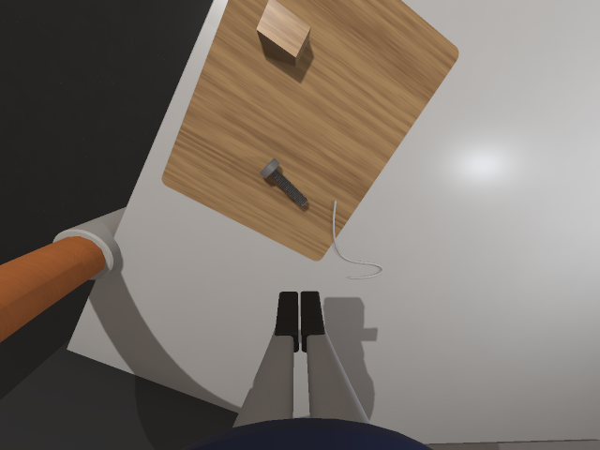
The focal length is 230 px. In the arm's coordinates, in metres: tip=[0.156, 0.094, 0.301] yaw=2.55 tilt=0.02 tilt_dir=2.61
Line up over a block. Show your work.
Block: at (283, 32)
Going straight down, the gripper lands at: (294, 193)
Error right in the image: about -0.009 m
Error up in the image: about 0.187 m
Image right, in the arm's axes = (cos(yaw), sin(yaw)) = (cos(2.55), sin(2.55)) = (-0.830, 0.558)
Image up, in the arm's axes = (-sin(yaw), cos(yaw)) = (-0.558, -0.830)
Move = error right * image right + error up * image up = -0.009 * (-0.830, 0.558) + 0.187 * (-0.558, -0.830) = (-0.097, -0.160) m
Target = tip + move = (0.156, 0.094) + (-0.097, -0.160) = (0.059, -0.066) m
Length of the move = sqrt((-0.097)^2 + (-0.160)^2) = 0.187 m
Already lined up (within 0.02 m)? 0.187 >= 0.02, so no
